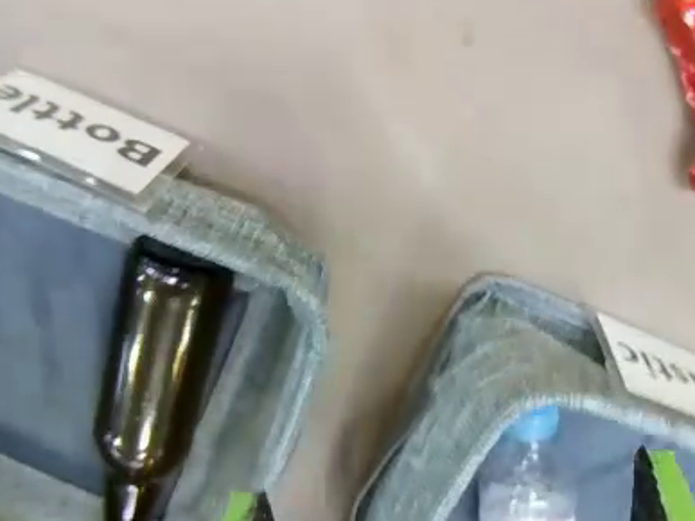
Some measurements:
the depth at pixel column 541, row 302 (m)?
0.349 metres
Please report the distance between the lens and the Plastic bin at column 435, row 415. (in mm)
288 millimetres
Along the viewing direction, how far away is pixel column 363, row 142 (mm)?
335 millimetres
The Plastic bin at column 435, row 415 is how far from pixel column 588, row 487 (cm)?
15.5 centimetres
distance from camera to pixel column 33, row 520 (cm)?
34.9 centimetres
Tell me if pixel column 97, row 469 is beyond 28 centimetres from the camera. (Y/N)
Y
